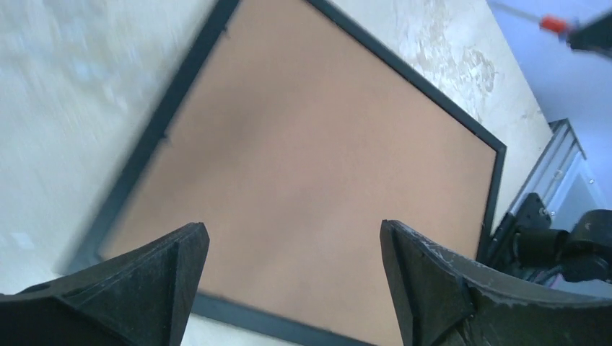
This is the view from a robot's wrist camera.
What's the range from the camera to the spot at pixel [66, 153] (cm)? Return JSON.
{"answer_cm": 23.8}
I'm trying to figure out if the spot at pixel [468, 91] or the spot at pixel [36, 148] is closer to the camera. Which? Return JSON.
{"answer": "spot at pixel [36, 148]"}
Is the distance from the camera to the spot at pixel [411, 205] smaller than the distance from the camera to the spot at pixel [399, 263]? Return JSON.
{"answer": false}
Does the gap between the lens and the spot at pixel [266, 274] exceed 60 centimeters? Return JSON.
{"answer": false}
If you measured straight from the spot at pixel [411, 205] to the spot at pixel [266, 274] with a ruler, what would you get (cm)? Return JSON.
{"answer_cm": 20.0}
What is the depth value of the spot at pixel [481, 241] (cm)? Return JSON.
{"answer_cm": 44.7}
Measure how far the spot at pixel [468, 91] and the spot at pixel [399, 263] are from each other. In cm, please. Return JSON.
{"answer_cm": 44.4}
